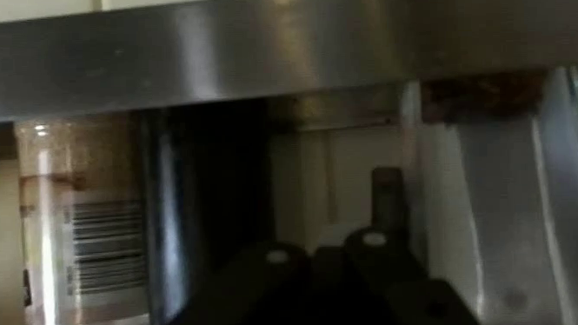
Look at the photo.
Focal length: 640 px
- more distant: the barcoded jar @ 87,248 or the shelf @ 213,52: barcoded jar
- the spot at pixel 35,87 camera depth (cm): 16.6
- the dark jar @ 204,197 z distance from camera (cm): 18.4
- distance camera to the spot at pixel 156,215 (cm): 18.9
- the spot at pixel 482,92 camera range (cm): 15.3
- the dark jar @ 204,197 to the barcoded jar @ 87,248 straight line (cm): 4.6
